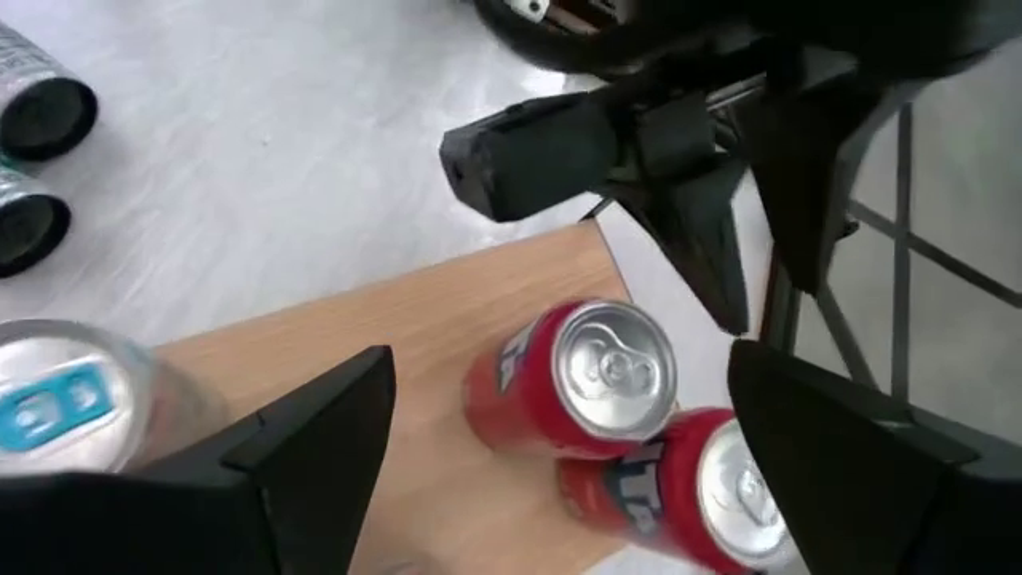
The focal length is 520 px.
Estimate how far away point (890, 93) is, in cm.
15.0
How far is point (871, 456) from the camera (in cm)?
7.3
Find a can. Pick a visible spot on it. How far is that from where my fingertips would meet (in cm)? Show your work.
Where the fingertips would meet: pixel (559, 375), depth: about 10.9 cm
Can: pixel (569, 385), depth: about 19.5 cm
Forward = object depth - fingertip depth = 19.5 - 10.9 = 8.6 cm
Right of the fingertips: about 1.2 cm
Down from the fingertips: about 1.9 cm
Distance = sqrt(forward^2 + right^2 + down^2) = sqrt(8.6^2 + 1.2^2 + 1.9^2) = 8.9 cm
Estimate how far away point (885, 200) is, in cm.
182.1
